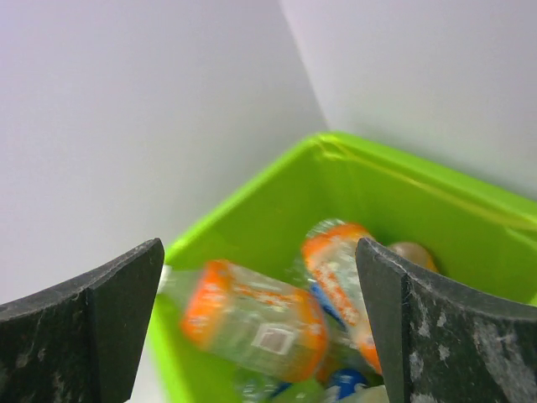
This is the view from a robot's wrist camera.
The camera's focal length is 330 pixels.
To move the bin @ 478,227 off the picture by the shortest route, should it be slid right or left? right
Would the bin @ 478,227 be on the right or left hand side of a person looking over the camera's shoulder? right
